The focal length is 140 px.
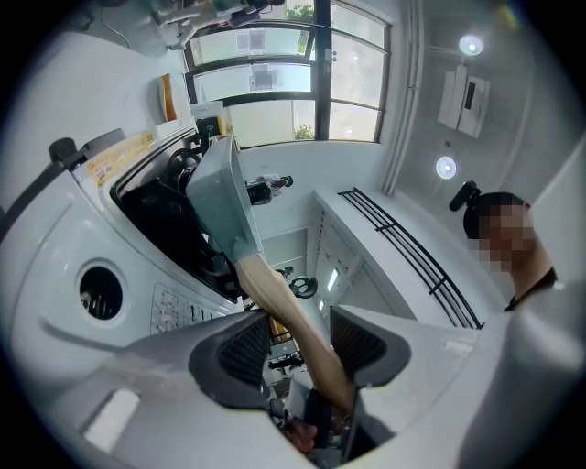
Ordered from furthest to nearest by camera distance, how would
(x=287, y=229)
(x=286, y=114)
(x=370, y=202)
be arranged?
(x=287, y=229), (x=370, y=202), (x=286, y=114)

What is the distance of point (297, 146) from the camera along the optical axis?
2.671m

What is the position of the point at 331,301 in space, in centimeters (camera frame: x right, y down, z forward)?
(130.9, 239.8, 456.8)

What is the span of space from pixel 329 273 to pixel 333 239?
1.394 m

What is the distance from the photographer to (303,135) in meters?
2.709

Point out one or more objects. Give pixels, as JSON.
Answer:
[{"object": "handle", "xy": [276, 299]}]

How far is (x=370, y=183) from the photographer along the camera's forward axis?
3.836 meters

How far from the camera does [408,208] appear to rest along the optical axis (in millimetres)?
3254

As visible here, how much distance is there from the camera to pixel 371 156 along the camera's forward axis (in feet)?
10.609

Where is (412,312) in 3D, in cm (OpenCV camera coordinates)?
(156.4, 104.4, 136.8)

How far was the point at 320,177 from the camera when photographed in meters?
3.299

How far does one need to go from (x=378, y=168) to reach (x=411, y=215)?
1.681 metres

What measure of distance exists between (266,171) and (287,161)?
0.497 m

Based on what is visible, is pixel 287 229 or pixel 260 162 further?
pixel 287 229

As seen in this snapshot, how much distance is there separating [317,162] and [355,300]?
3.520 metres

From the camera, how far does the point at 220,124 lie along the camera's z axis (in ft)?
5.992

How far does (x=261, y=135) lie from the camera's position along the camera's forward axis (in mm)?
2480

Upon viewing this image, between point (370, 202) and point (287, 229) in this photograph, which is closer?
point (370, 202)
